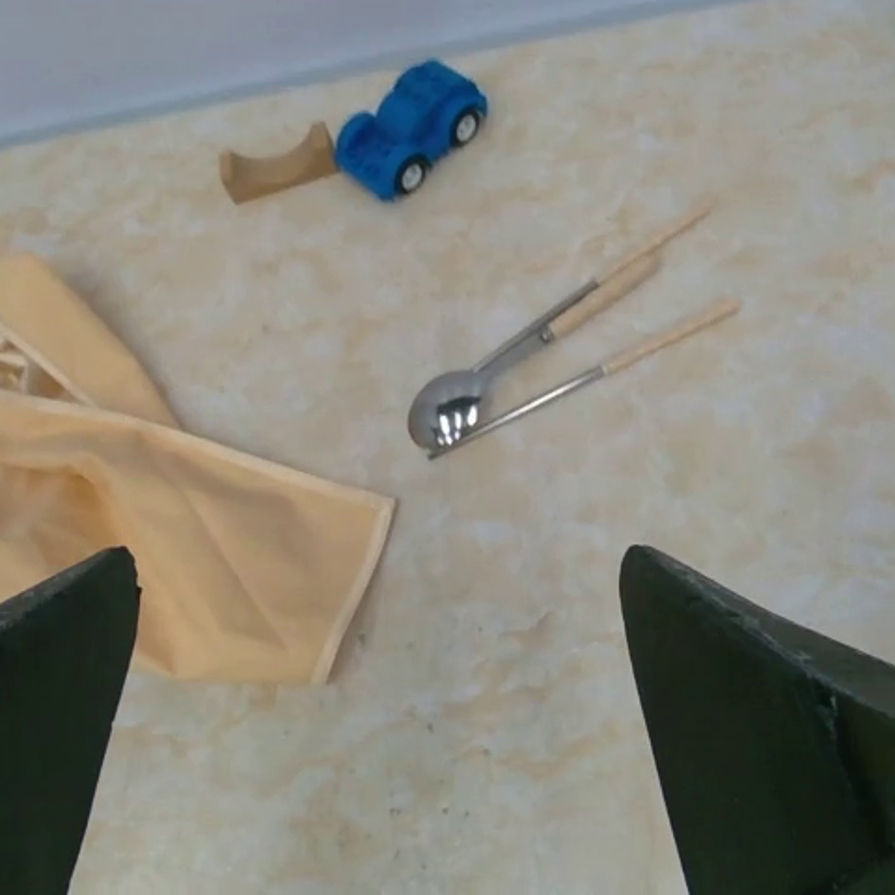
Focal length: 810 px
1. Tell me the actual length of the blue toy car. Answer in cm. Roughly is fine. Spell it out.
nine centimetres
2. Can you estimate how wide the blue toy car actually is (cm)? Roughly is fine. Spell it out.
five centimetres
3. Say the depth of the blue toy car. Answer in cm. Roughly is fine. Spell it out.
fifty-one centimetres
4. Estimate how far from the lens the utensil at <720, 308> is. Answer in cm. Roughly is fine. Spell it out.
forty-three centimetres
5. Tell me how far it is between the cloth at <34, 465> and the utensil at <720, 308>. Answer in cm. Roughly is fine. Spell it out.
thirty-nine centimetres
